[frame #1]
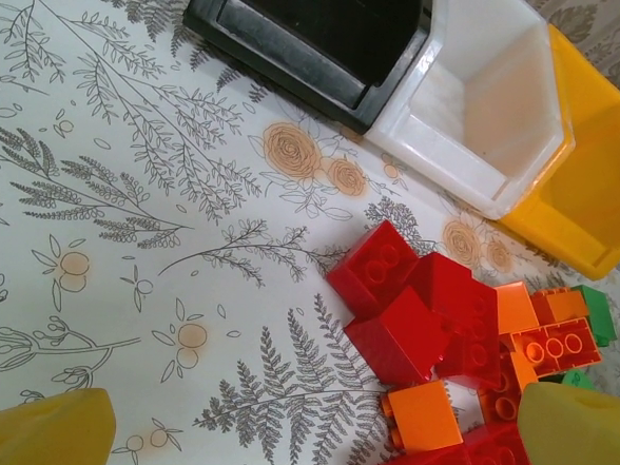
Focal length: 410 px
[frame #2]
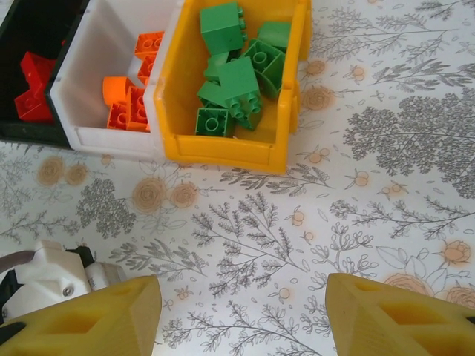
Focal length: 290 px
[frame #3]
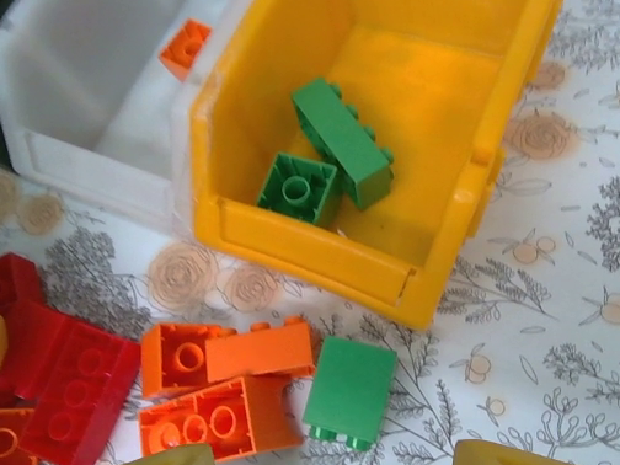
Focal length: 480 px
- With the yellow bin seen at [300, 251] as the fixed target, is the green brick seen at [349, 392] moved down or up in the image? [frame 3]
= up
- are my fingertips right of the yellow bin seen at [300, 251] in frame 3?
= yes
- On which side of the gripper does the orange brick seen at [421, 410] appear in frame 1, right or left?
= right
